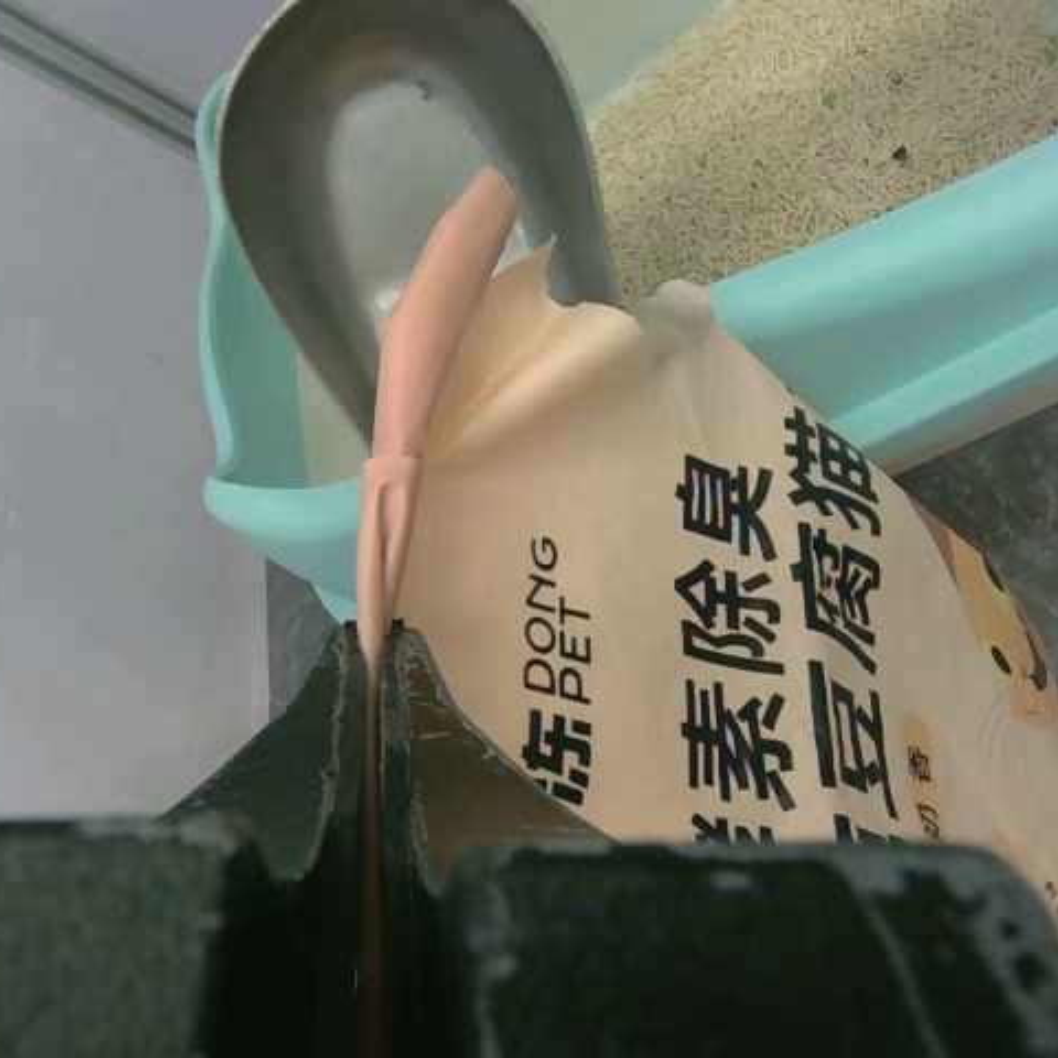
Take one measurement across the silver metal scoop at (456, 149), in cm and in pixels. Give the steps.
Real span ≈ 7.8 cm
Edges: (252, 263), (570, 87)
Span in the image = √((570 − 252)² + (263 − 87)²) = 363 px
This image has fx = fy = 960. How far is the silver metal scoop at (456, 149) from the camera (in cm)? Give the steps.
Depth = focal length × real span ÷ span in the image = 960 × 7.8 ÷ 363 = 20.6 cm
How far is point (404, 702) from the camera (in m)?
0.111
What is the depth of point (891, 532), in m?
0.223
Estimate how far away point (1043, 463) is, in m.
0.327
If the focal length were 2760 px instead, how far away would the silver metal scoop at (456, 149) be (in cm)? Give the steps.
Depth = focal length × real span ÷ span in the image = 2760 × 7.8 ÷ 363 = 59.3 cm
